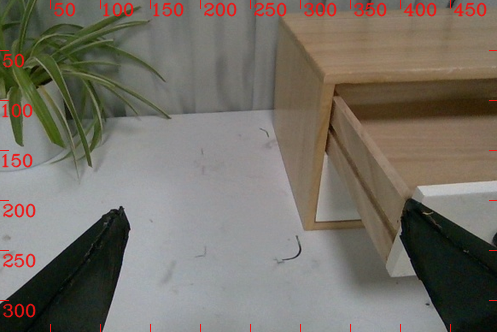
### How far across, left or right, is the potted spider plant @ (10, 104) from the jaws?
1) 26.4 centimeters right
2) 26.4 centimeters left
2

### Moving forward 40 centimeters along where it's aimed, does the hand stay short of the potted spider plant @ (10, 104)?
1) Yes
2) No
2

